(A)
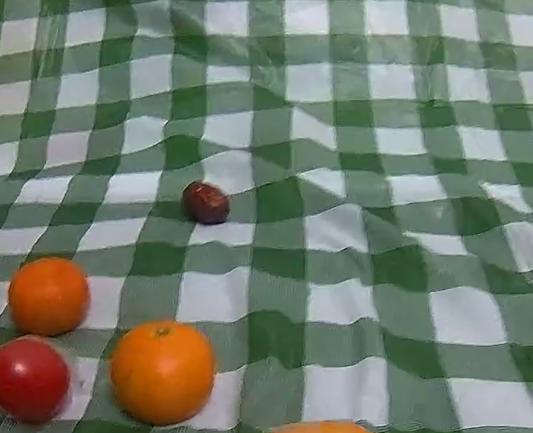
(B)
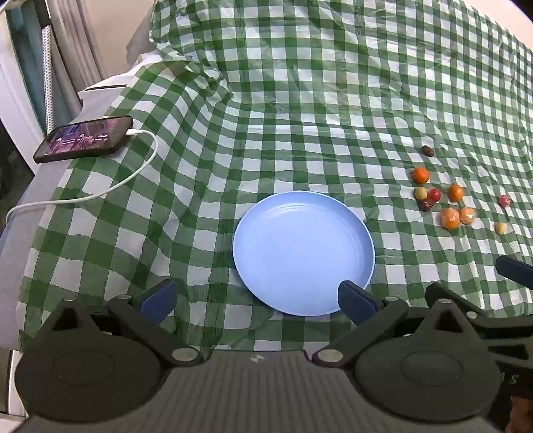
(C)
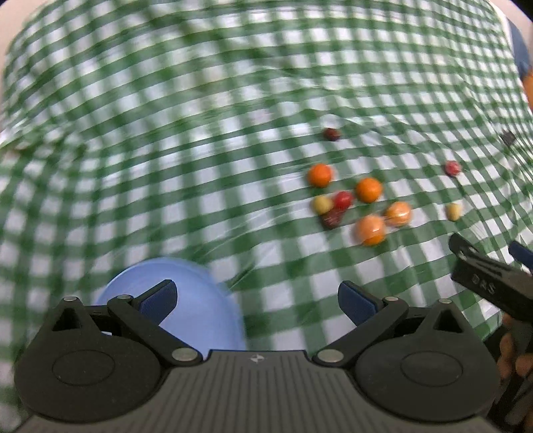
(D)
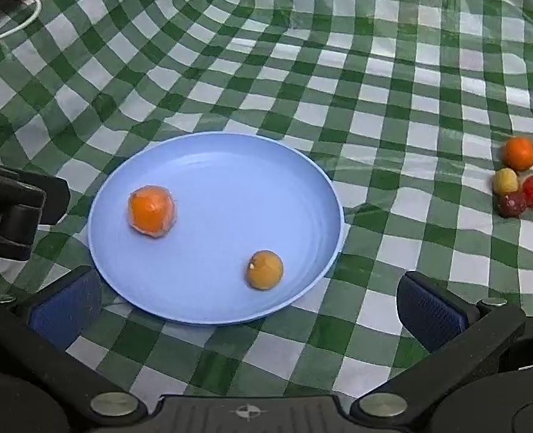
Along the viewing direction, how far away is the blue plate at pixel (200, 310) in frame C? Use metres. Approx. 0.268 metres.
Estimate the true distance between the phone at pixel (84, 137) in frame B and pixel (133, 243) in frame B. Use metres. Approx. 0.172 metres.
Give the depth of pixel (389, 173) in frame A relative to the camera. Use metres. Approx. 0.343 metres.
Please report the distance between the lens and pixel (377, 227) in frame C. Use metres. Approx. 0.287 metres.
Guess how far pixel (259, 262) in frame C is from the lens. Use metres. Approx. 0.304 metres.
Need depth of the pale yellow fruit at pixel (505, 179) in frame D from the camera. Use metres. Approx. 0.383 metres.
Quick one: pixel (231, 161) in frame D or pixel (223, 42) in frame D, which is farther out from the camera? Pixel (223, 42) in frame D.
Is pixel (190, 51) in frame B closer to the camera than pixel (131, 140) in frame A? No.
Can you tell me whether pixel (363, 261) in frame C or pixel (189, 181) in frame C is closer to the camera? Pixel (363, 261) in frame C.
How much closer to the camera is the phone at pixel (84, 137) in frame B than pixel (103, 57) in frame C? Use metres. 0.075 metres.
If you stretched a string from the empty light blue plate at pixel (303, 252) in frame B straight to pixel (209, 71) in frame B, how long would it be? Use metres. Approx. 0.426 metres.
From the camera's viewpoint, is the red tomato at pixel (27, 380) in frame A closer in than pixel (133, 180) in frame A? Yes.
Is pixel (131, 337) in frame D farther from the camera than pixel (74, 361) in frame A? Yes.
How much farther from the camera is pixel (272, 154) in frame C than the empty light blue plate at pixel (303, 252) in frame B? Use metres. 0.059 metres.
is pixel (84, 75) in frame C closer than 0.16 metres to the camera No.
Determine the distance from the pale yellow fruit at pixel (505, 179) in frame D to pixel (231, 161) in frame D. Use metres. Approx. 0.259 metres.
